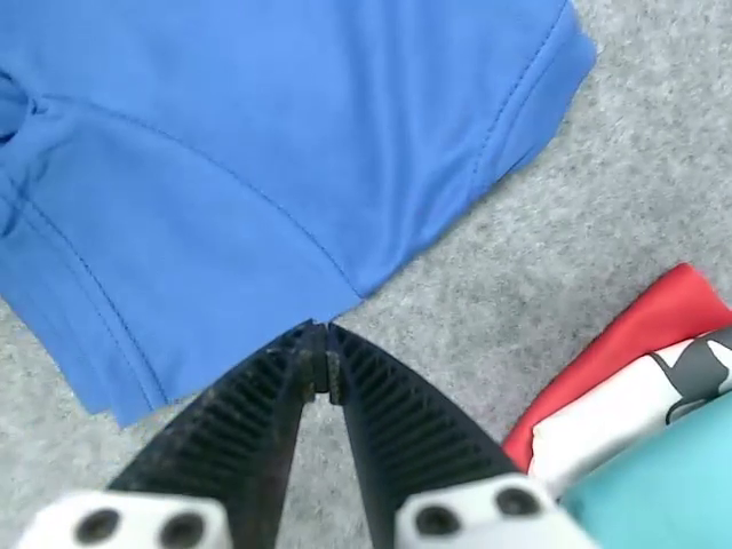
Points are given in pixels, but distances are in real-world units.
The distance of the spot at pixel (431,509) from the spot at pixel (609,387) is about seventeen centimetres.
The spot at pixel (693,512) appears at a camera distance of seventeen centimetres.
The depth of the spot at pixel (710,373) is twenty-one centimetres.
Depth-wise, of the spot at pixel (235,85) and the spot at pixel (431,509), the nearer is the spot at pixel (431,509).
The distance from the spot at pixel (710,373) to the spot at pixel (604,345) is four centimetres.
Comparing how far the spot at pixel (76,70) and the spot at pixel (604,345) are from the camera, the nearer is the spot at pixel (76,70).
